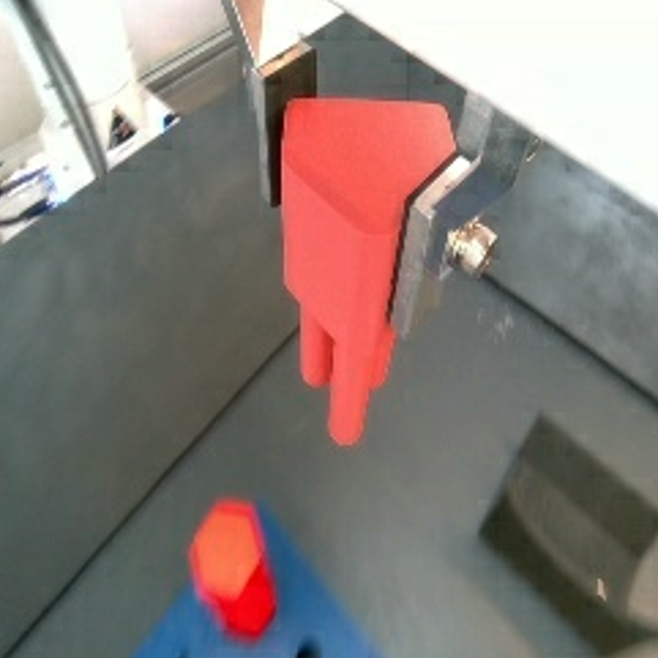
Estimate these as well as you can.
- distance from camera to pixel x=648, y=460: 45 cm
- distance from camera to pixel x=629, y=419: 47 cm
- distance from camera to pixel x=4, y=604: 34 cm
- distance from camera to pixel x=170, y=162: 42 cm
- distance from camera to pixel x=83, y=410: 37 cm
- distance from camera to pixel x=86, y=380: 37 cm
